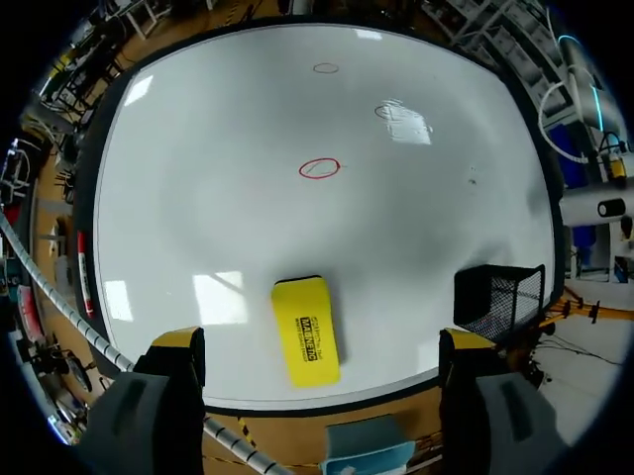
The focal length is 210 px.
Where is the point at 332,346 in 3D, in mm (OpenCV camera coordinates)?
(9, 94, 171)

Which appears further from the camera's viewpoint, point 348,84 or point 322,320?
point 348,84

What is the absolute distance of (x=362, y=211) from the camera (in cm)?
20.7

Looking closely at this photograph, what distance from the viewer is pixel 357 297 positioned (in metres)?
0.20

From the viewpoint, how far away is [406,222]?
21.1cm

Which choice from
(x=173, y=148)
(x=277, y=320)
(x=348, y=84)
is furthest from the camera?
(x=348, y=84)

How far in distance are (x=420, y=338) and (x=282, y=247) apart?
0.619ft

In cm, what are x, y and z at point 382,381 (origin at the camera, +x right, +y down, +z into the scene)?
(7.3, 16.7, 20.2)

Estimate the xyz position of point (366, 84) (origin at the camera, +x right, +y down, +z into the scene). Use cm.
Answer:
(5.9, -21.1, 21.6)

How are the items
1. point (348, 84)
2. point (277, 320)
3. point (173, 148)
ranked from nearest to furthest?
point (277, 320) → point (173, 148) → point (348, 84)

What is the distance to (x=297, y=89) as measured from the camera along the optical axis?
20.7 centimetres

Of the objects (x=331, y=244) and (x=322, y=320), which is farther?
(x=331, y=244)

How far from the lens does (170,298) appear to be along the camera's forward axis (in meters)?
0.18

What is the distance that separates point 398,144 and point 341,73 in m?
0.13

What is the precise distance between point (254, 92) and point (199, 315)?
27.0cm

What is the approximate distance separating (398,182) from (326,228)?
0.315ft

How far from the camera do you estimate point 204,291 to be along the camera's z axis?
0.19 metres

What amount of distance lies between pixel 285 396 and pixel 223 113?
0.34 m

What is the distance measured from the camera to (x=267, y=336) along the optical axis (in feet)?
0.63

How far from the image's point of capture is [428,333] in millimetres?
209

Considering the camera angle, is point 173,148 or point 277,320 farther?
point 173,148

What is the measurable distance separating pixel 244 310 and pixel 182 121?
0.25 metres

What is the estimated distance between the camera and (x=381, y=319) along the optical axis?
205mm
